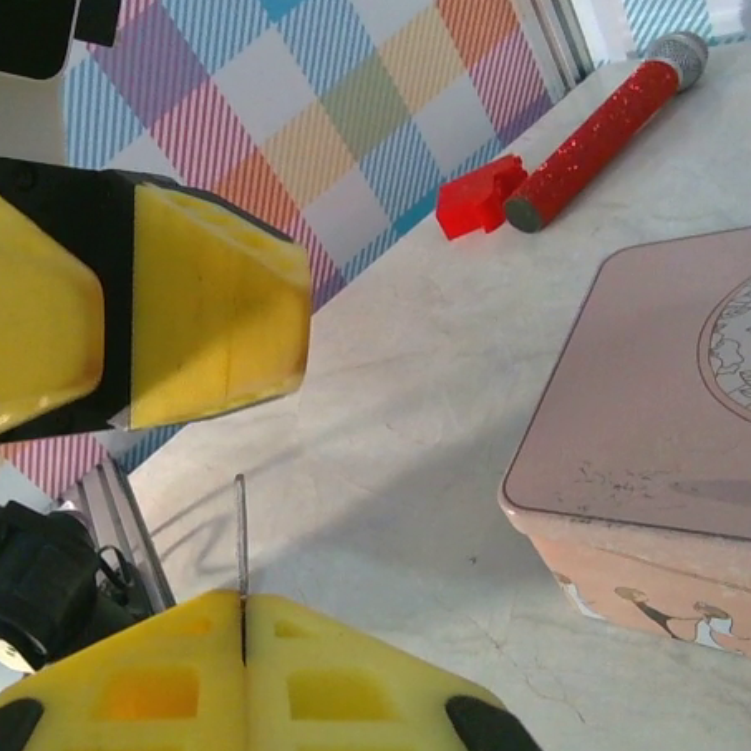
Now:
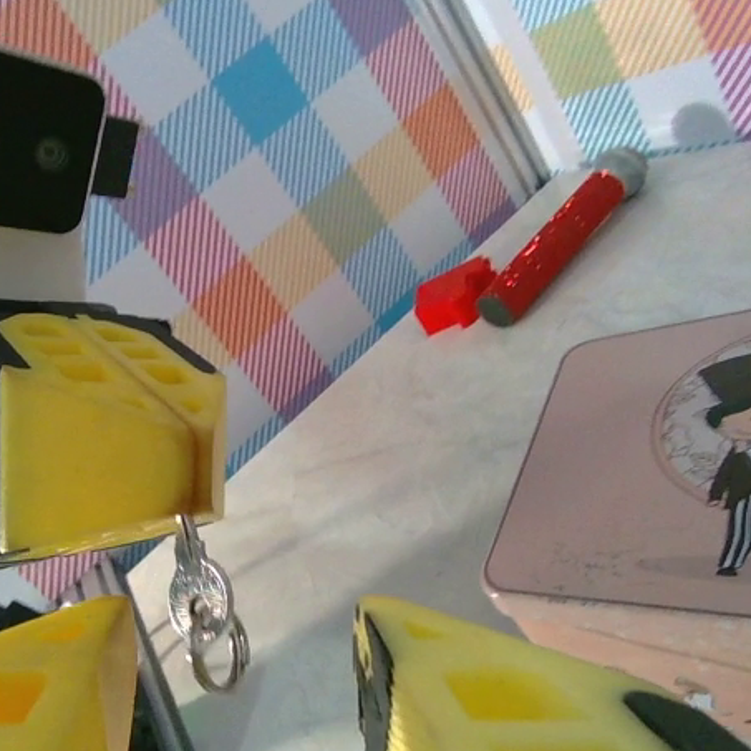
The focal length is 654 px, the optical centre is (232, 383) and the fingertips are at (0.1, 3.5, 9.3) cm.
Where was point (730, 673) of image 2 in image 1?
out of view
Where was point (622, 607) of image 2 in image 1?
[650, 530]
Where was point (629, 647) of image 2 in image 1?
[652, 570]
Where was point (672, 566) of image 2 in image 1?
[710, 490]
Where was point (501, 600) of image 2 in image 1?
[517, 518]
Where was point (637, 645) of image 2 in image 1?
[661, 569]
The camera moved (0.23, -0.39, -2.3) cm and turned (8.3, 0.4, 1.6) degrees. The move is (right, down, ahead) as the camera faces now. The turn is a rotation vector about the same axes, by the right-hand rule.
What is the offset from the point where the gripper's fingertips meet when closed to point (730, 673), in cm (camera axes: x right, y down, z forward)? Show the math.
Same point in image 1: out of view, so can't triangulate
Depth: about 23.8 cm
Right of the camera: about 18.3 cm
Down from the camera: about 10.7 cm
From the fingertips = (right, down, depth) - fingertips = (18.3, 10.7, 23.8) - (0.1, 3.5, 9.3) = (18.2, 7.2, 14.5) cm
Between the fingers? no
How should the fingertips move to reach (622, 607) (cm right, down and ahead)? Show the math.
Same point in image 1: (650, 530)
Lens distortion: small
Corrected for the turn = (650, 530) rotated by (-8.3, -0.4, -1.6) degrees = (667, 620)
Shift in x = 667 - 622 = 45 px
Pixels from centre = 667 - 232 = 435 px
Depth = (focal length * move right - pixels from centre * move ahead) / shift = (654 * 0.23 - 435 * (-2.3)) / 45 = (150.42 - (-1000.5)) / 45 = 1150.92 / 45 = 25.6 cm
Right of the camera: about 15.5 cm
Down from the camera: about 8.9 cm
From the fingertips = (right, down, depth) - fingertips = (15.5, 8.9, 25.6) - (0.1, 3.5, 9.3) = (15.4, 5.4, 16.3) cm
Between the fingers? no
